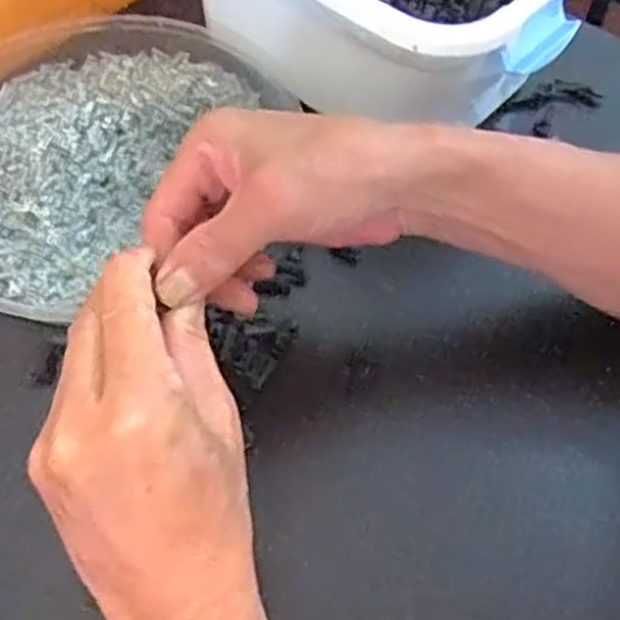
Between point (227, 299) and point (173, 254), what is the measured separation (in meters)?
0.036

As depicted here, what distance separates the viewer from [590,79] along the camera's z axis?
0.541 metres

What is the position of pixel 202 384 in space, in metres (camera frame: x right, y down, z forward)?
(-0.042, 0.028, 0.310)

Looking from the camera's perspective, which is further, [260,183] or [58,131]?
[58,131]

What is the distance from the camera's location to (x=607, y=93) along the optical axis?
0.544m

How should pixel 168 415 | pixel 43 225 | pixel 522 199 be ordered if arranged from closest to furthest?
pixel 168 415 → pixel 522 199 → pixel 43 225

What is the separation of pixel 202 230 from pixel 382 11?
169 millimetres

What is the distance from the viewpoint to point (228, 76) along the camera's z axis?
0.508 meters

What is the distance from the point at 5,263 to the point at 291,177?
0.652 feet

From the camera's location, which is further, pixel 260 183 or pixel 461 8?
pixel 461 8

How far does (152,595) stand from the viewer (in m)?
0.288

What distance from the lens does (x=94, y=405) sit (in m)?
0.273

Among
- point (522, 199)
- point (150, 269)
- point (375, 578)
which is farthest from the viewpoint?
point (375, 578)

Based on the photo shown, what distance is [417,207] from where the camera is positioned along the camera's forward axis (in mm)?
341

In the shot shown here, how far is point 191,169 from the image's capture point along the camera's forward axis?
322 mm

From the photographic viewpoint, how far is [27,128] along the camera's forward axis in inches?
18.06

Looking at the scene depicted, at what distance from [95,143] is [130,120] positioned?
0.086 feet

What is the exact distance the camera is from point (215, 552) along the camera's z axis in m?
0.290

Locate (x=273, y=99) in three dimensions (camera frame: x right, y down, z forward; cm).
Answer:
(-2.4, -13.8, 49.6)

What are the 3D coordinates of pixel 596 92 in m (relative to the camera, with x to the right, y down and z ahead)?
(0.206, -0.157, 0.543)

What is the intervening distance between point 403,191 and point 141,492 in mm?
157

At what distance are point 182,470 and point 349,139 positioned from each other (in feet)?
0.472
